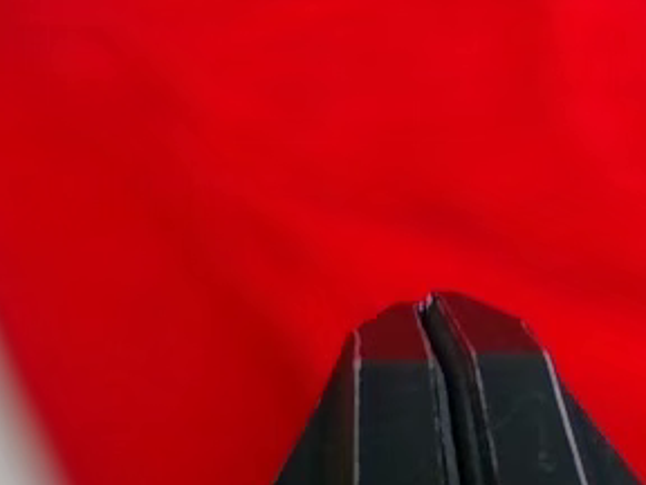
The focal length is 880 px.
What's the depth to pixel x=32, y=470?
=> 5.1 inches or so.
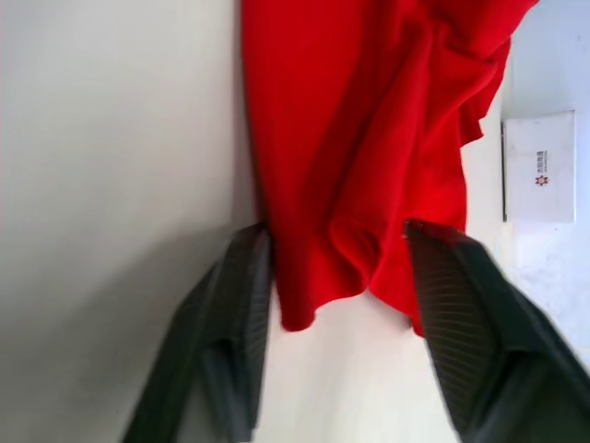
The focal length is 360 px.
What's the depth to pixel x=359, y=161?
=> 4.6 inches or so.
